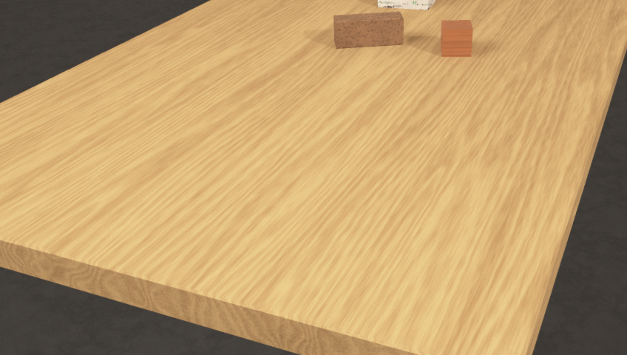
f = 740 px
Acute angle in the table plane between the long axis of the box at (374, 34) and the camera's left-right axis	3°
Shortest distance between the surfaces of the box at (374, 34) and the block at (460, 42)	4.4 cm
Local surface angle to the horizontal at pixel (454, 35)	90°
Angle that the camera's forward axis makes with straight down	61°
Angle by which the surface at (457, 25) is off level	1°
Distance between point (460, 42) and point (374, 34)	10.4 cm
